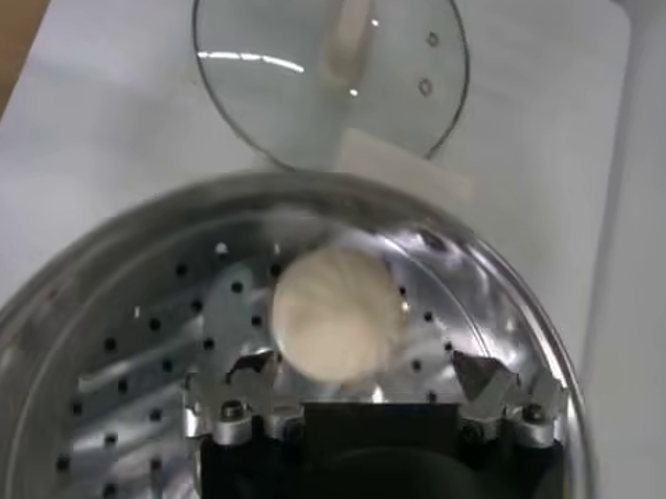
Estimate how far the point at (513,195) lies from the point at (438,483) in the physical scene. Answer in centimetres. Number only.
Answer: 41.1
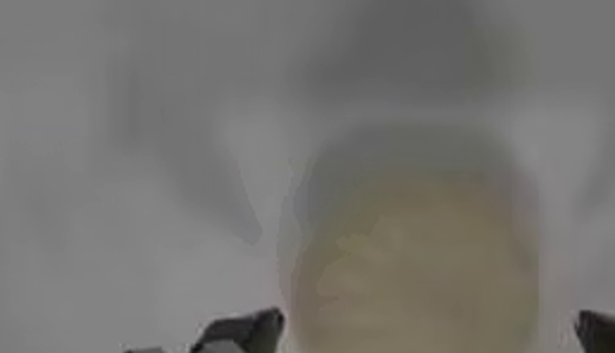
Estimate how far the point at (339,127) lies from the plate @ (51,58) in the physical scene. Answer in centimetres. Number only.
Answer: 9.6
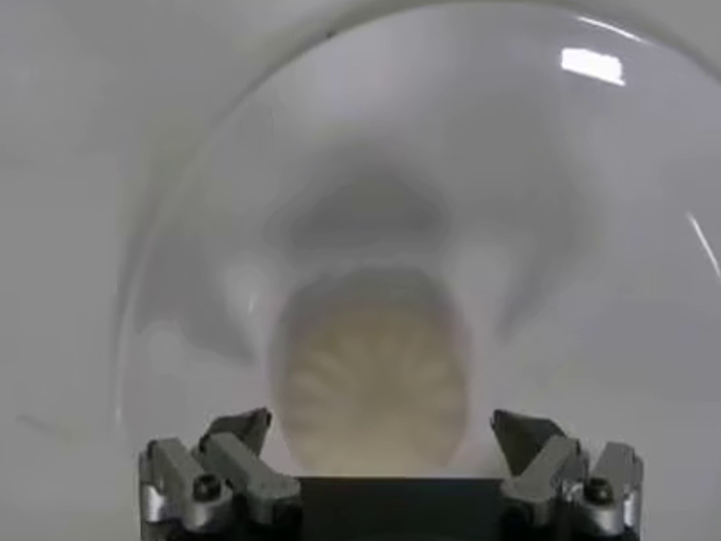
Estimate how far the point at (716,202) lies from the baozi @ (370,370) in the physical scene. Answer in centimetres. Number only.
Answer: 17.8
